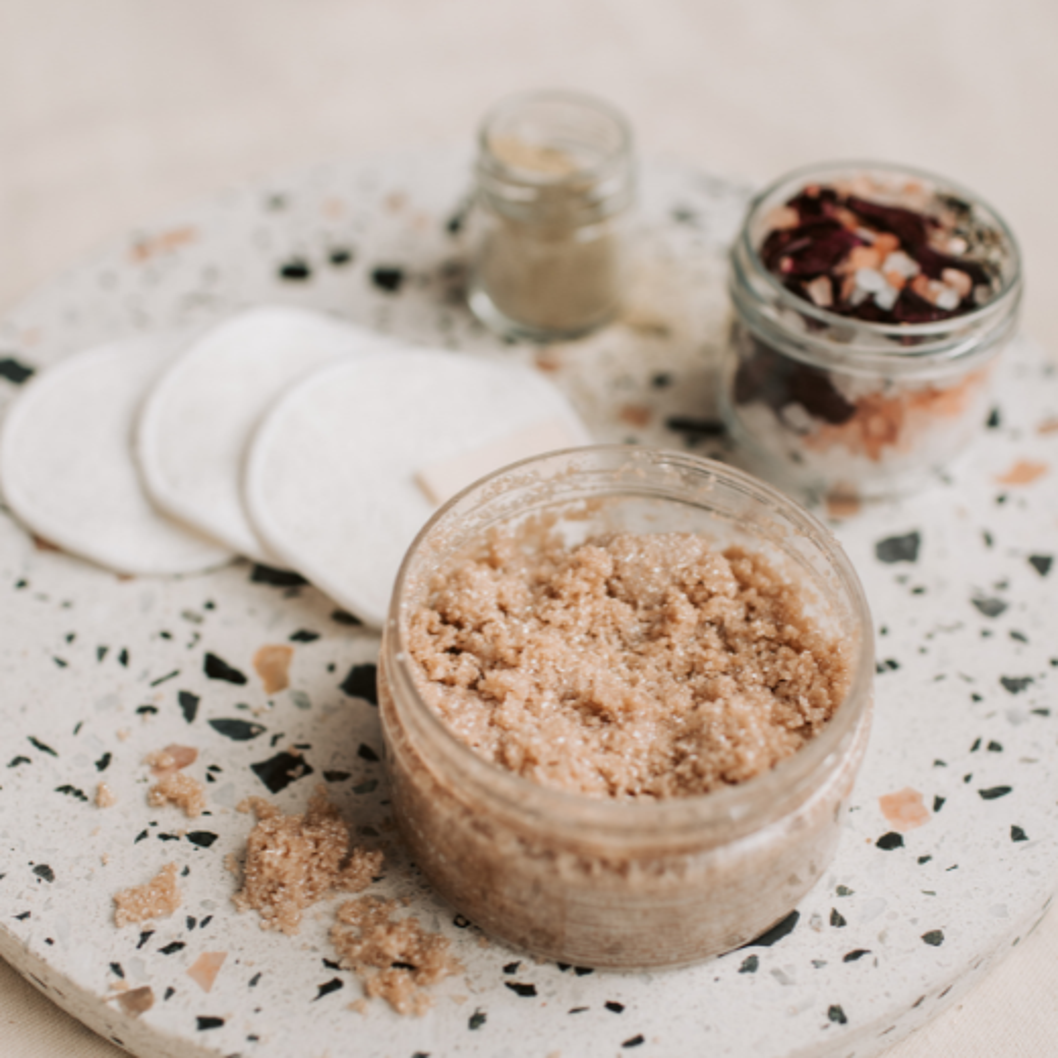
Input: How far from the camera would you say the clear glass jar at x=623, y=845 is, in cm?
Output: From the viewpoint of this photo, the clear glass jar at x=623, y=845 is 28.9 centimeters away.
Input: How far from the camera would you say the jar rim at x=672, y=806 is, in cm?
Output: From the viewpoint of this photo, the jar rim at x=672, y=806 is 28.4 centimeters away.
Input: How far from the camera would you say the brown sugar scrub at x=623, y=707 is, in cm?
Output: From the viewpoint of this photo, the brown sugar scrub at x=623, y=707 is 31.4 centimeters away.
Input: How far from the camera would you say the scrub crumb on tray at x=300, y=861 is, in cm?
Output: From the viewpoint of this photo, the scrub crumb on tray at x=300, y=861 is 32.7 centimeters away.
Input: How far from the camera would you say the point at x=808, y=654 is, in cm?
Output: From the viewpoint of this photo, the point at x=808, y=654 is 32.0 centimeters away.
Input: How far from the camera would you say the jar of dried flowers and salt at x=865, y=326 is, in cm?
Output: From the viewpoint of this photo, the jar of dried flowers and salt at x=865, y=326 is 36.2 centimeters away.
